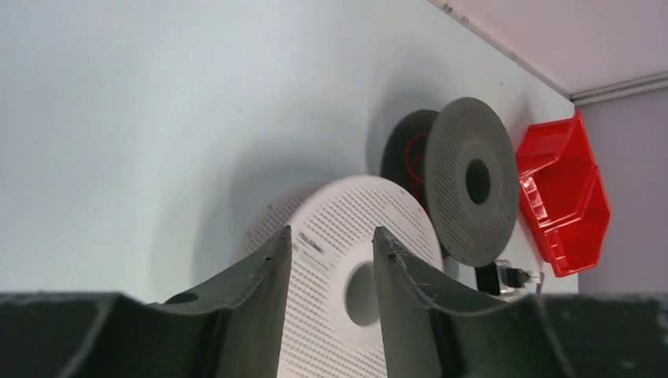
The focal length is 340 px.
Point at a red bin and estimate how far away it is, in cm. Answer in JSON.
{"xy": [564, 208], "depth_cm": 56.5}
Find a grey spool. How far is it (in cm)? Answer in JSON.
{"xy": [472, 184], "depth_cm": 40.8}
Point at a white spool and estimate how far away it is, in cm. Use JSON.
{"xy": [332, 339], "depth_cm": 26.0}
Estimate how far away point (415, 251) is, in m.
0.323
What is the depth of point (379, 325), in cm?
29.2
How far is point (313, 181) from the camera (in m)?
0.335
